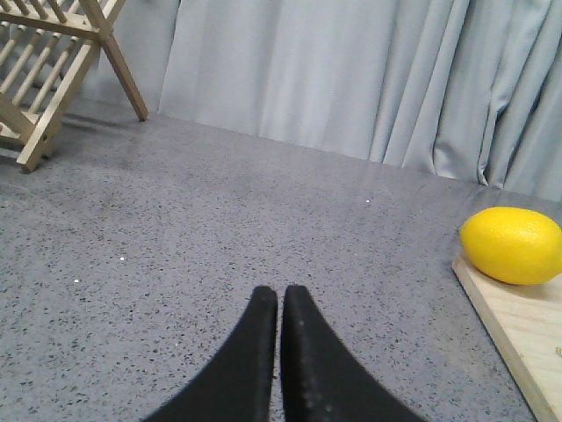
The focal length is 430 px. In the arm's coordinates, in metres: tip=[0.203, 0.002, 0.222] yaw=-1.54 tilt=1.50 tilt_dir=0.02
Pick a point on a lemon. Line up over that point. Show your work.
Lemon: at (511, 245)
Going straight down, the gripper lands: below the image
Error right in the image ≈ 0.210 m
Error up in the image ≈ 0.216 m
Image right, in the arm's axes = (cos(yaw), sin(yaw)) = (cos(-1.54), sin(-1.54)) = (0.031, -1.000)
Image up, in the arm's axes = (-sin(yaw), cos(yaw)) = (1.000, 0.031)
Move = error right * image right + error up * image up = 0.210 * (0.031, -1.000) + 0.216 * (1.000, 0.031) = (0.223, -0.203) m
New position = tip + move = (0.203, 0.002) + (0.223, -0.203) = (0.426, -0.201) m
Length of the move = sqrt(0.223^2 + (-0.203)^2) = 0.302 m
Already lined up (within 0.02 m)? 0.302 >= 0.02, so no
